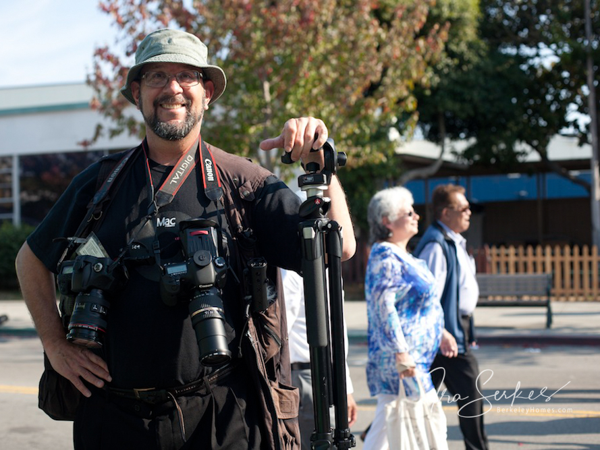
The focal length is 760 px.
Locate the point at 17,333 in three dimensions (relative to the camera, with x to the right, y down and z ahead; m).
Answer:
(-5.22, 2.01, 14.01)

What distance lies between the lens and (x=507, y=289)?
529 inches

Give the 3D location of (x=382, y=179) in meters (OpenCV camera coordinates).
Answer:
(2.07, -1.14, 19.19)

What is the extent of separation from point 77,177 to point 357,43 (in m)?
11.2

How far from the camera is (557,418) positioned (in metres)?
6.56

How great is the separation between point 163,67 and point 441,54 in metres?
17.2

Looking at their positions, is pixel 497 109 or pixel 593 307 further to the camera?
pixel 497 109

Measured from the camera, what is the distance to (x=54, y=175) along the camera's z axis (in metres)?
21.6

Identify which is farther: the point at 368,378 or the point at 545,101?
the point at 545,101

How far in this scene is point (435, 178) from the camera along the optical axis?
29256 mm

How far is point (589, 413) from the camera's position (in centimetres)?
667

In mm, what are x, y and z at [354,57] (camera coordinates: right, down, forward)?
(952, -2927, 13290)

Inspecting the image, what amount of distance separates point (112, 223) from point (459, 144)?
74.7 ft

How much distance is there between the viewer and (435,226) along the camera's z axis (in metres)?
5.45

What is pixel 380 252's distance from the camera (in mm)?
4653

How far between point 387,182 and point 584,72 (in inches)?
243

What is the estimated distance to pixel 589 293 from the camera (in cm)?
1687

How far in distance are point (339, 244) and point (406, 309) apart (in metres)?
2.38

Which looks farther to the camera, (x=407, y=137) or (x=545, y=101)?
(x=545, y=101)

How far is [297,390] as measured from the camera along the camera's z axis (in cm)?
266

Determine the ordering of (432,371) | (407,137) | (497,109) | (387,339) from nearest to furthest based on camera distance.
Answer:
(387,339) < (432,371) < (407,137) < (497,109)

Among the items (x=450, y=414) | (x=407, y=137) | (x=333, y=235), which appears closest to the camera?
(x=333, y=235)

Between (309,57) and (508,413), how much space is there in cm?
771
